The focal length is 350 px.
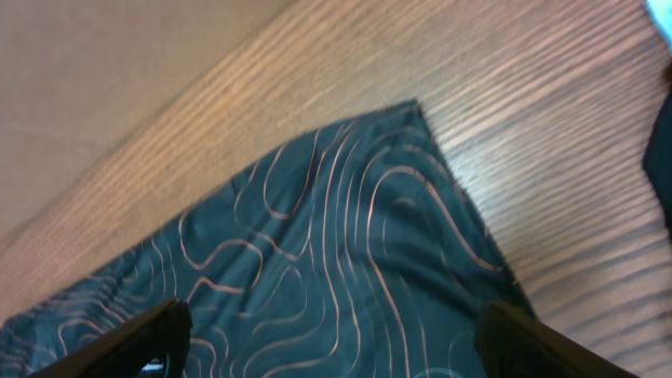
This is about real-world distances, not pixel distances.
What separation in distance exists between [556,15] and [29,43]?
319 mm

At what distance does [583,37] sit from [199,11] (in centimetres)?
24.7

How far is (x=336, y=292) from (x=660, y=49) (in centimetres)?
23.0

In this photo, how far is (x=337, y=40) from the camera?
259 millimetres

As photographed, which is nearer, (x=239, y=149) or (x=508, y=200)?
(x=508, y=200)

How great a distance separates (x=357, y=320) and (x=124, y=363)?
18.2 cm

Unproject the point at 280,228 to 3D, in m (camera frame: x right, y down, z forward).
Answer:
(-0.041, 0.029, 0.260)

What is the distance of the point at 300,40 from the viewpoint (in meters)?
0.271

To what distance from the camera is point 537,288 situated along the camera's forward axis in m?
0.195

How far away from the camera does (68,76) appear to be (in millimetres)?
245

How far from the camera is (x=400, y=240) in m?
0.225

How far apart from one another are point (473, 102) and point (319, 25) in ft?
0.427

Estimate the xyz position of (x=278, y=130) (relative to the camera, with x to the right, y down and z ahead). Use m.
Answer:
(-0.045, -0.045, 0.271)

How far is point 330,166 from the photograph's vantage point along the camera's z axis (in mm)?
242

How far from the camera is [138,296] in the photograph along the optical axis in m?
0.309

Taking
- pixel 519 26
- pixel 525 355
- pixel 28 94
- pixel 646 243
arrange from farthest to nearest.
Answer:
pixel 28 94
pixel 519 26
pixel 646 243
pixel 525 355

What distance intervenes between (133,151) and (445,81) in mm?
285

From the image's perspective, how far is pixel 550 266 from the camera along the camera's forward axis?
0.637 feet

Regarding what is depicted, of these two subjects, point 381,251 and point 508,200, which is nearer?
point 508,200

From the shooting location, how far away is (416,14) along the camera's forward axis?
0.237 meters

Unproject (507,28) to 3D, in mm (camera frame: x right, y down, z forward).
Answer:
(105, -99, 214)

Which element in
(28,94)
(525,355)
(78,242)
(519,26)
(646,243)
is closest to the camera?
(525,355)

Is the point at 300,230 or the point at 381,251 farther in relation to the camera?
the point at 300,230
